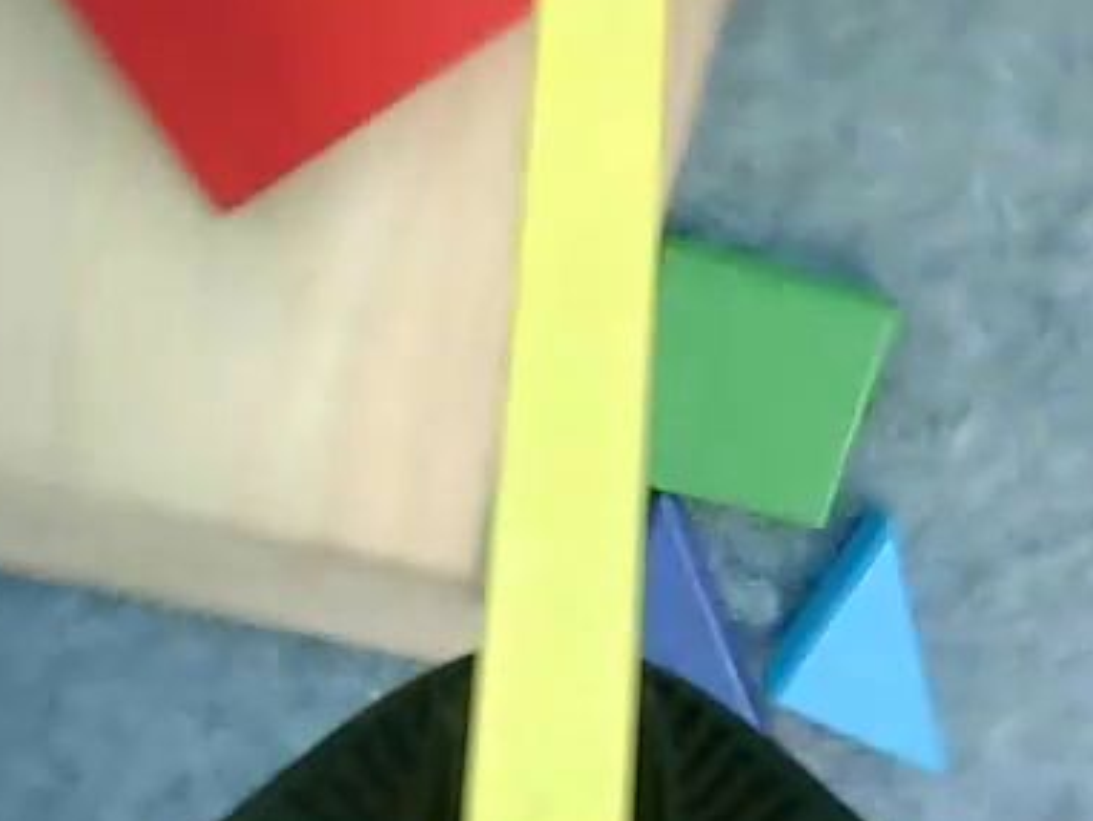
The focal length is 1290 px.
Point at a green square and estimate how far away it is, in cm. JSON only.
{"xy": [758, 377], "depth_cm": 18.4}
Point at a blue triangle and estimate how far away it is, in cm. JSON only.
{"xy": [856, 635], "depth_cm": 20.0}
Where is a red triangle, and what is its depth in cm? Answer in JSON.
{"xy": [259, 1], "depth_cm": 16.5}
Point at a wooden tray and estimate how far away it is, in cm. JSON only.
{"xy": [113, 512], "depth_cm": 20.2}
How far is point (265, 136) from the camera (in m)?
0.171
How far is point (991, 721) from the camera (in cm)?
21.6
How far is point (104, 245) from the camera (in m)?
0.186
